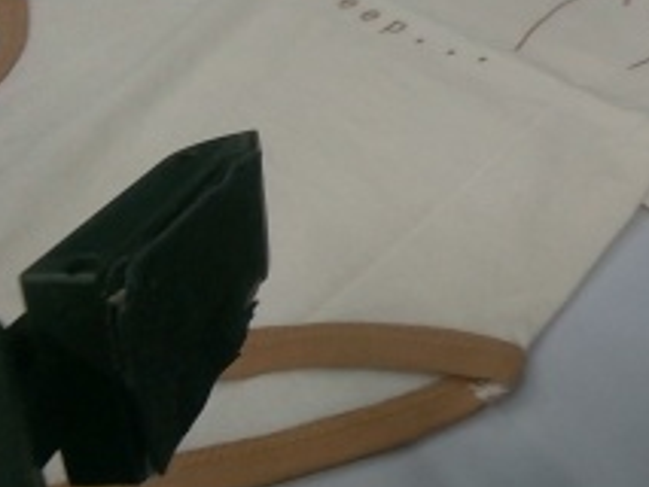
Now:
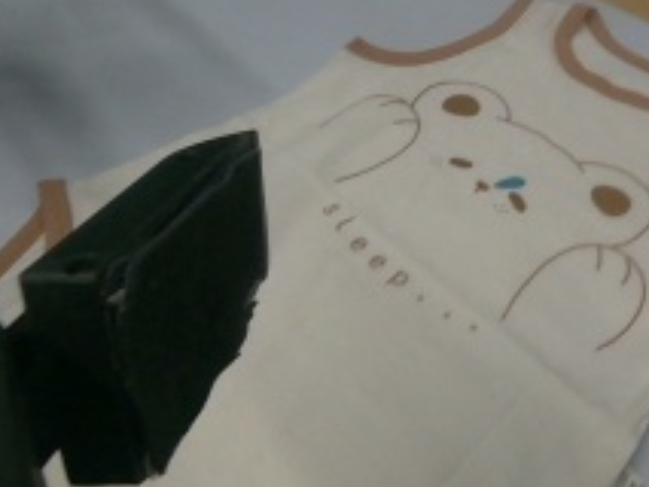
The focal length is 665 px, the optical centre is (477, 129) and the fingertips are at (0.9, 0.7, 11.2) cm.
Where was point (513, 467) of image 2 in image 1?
[536, 169]
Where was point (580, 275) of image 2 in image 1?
[606, 10]
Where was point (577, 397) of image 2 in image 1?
[610, 106]
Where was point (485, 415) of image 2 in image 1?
[501, 129]
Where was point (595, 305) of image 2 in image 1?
[626, 32]
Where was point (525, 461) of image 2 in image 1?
[551, 163]
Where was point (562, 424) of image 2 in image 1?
[593, 130]
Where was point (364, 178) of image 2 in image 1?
out of view
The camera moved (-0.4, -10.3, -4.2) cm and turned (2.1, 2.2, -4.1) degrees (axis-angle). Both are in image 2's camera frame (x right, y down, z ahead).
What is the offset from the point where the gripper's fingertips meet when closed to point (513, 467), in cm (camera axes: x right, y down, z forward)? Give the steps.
Same point in image 1: (536, 169)
Lens distortion: small
With the camera's turn undone = (536, 169) rotated by (-2.1, -2.2, 4.1) degrees = (507, 197)
Shift in y = 197 - 467 = -270 px
Pixels from centre = 197 - 129 = 68 px
Depth = (focal length * move down - pixels from centre * move ahead) / shift = (665 * (-10.3) - 68 * (-4.2)) / (-270) = (-6849.5 - (-285.6)) / (-270) = -6563.9 / (-270) = 24.3 cm
Right of the camera = (x - centre x) * depth / focal length = (513 - 477) * 24.3 / 665 = 1.3 cm
Down from the camera = (y - centre y) * depth / focal length = (467 - 129) * 24.3 / 665 = 12.4 cm
From the fingertips = (right, down, depth) - fingertips = (1.3, 12.4, 24.3) - (0.9, 0.7, 11.2) = (0.4, 11.7, 13.1) cm
If I closed now, would that point be between the fingertips? no
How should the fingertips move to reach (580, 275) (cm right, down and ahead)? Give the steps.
Same point in image 1: (606, 10)
Lens distortion: small
With the camera's turn undone = (606, 10) rotated by (-2.1, -2.2, 4.1) degrees = (586, 44)
Shift in y = 44 - 275 = -231 px
Pixels from centre = 44 - 129 = -85 px
Depth = (focal length * move down - pixels from centre * move ahead) / shift = (665 * (-10.3) - (-85) * (-4.2)) / (-231) = (-6849.5 - 357) / (-231) = -7206.5 / (-231) = 31.2 cm
Right of the camera = (x - centre x) * depth / focal length = (580 - 477) * 31.2 / 665 = 4.8 cm
Down from the camera = (y - centre y) * depth / focal length = (275 - 129) * 31.2 / 665 = 6.8 cm
From the fingertips = (right, down, depth) - fingertips = (4.8, 6.8, 31.2) - (0.9, 0.7, 11.2) = (3.9, 6.1, 20.0) cm
If I closed now, would that point be between the fingertips? no
